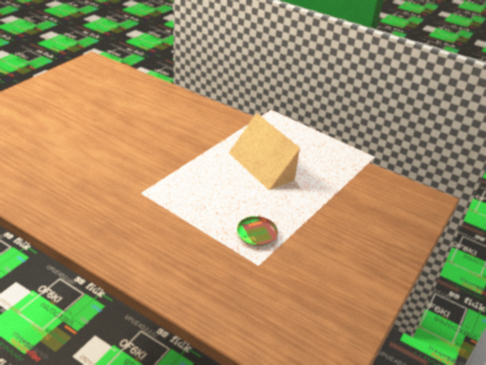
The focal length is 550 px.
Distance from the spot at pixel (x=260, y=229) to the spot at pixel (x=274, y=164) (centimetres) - 15.4 centimetres
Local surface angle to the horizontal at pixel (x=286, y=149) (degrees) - 50°
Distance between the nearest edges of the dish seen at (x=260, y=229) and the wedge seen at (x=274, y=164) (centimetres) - 8.9 centimetres
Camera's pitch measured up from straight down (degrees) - 52°
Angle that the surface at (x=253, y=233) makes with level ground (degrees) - 0°
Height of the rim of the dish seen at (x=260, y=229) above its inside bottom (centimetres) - 0.8 centimetres
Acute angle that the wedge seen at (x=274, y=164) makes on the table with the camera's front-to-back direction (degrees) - 38°
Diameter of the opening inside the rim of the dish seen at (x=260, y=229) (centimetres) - 6.9 centimetres
